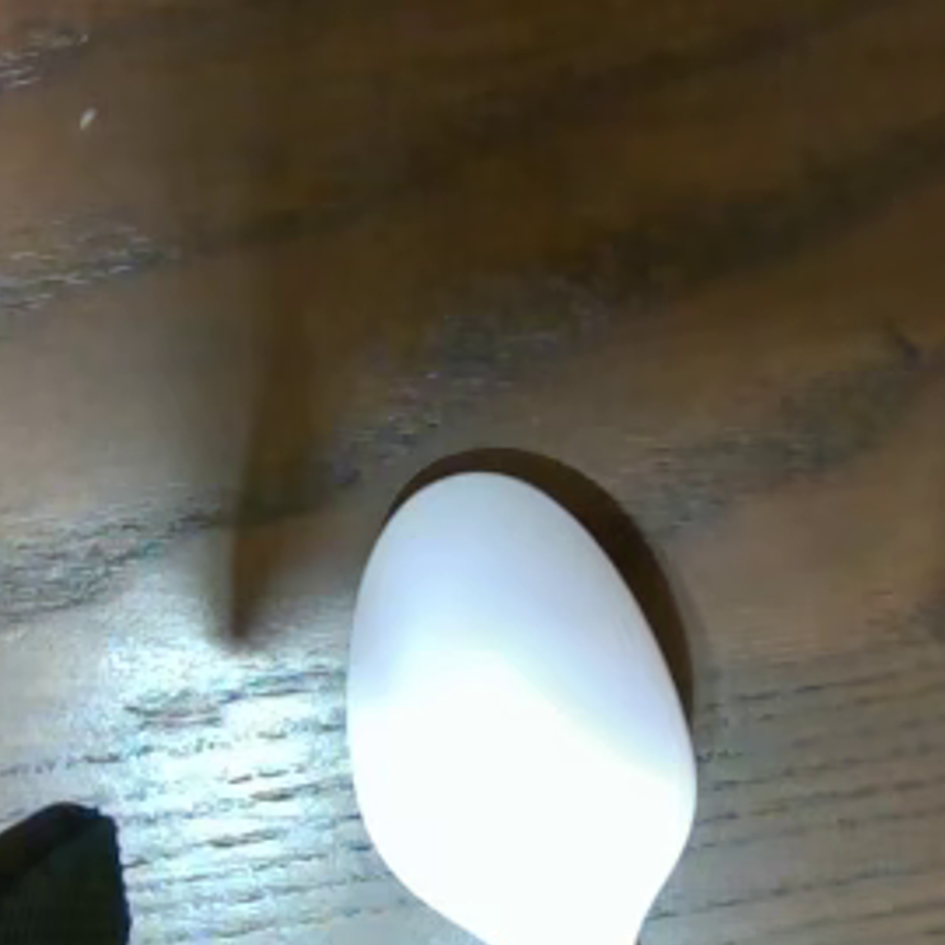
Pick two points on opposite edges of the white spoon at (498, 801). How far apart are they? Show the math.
Physical size: about 3.4 cm
Edge pixels: (358, 801), (694, 801)
Size in pixels = 694 - 358 = 336 px
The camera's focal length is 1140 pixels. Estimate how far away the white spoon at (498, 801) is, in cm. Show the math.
Depth = focal length * physical size / size in pixels = 1140 * 3.4 / 336 = 11.5 cm
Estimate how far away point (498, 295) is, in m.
0.104
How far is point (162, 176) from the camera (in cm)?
10.0
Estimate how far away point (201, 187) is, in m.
0.100
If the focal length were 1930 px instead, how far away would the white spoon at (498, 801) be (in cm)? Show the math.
Depth = focal length * physical size / size in pixels = 1930 * 3.4 / 336 = 19.5 cm
